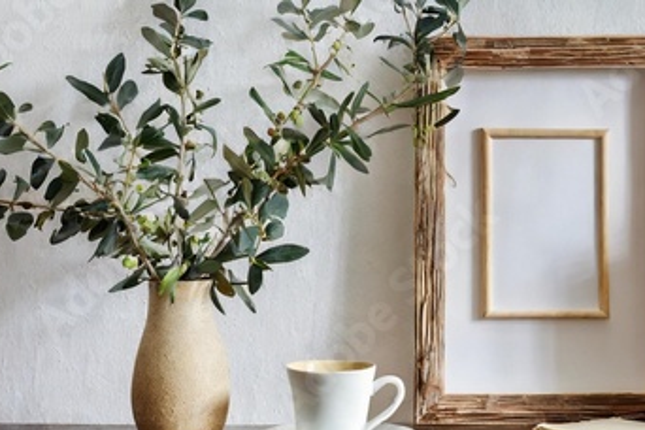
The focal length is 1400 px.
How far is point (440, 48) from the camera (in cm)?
136.5
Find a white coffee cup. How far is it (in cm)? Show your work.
Pixel: (336, 402)
Opposite edges: (295, 410), (404, 389)
Size in pixels = √((404 - 295)² + (410 - 389)²) = 111 px
Physical size ≈ 9.6 cm
Distance from the camera = focal length · physical size / size in pixels = 1400 · 9.6 / 111 = 121.1 cm
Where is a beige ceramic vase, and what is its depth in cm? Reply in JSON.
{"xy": [181, 372], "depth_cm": 125.2}
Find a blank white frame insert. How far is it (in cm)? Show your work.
Pixel: (544, 223)
Opposite edges: (540, 129), (545, 317)
Size in pixels = √((545 - 540)² + (317 - 129)²) = 188 px
Physical size ≈ 18.6 cm
Distance from the camera = focal length · physical size / size in pixels = 1400 · 18.6 / 188 = 138.5 cm
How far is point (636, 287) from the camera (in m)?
1.382
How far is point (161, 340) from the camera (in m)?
1.259
